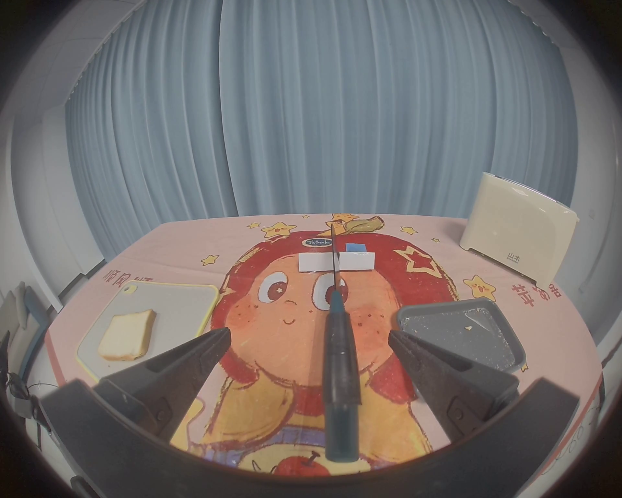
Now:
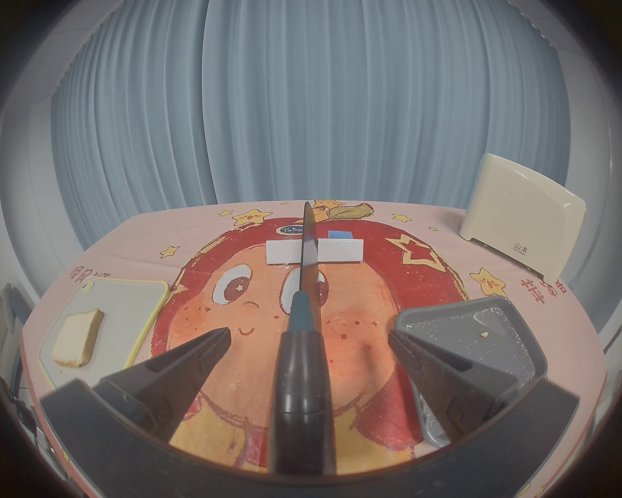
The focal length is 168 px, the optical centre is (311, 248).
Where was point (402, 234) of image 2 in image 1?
[408, 246]
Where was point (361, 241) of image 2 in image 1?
[372, 254]
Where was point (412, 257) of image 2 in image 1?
[414, 266]
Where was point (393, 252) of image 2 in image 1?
[399, 261]
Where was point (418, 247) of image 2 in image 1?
[420, 257]
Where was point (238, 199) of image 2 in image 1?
[258, 208]
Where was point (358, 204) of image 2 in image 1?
[371, 217]
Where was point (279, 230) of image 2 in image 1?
[304, 242]
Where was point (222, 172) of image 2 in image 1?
[242, 182]
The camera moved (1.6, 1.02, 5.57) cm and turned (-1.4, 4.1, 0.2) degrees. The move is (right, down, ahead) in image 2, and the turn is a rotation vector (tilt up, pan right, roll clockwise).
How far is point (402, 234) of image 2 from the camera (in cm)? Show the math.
Match in image 1: (408, 246)
Lens distortion: too large to triangulate
Depth ≈ 25.3 cm
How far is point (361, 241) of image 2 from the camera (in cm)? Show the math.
Match in image 1: (372, 254)
Lens distortion: small
Without the rotation = (372, 254) rotated by (1.4, -4.1, -0.2) degrees = (359, 250)
Parallax in y = 250 − 241 = 9 px, too small to triangulate
Depth ≈ 19.0 cm
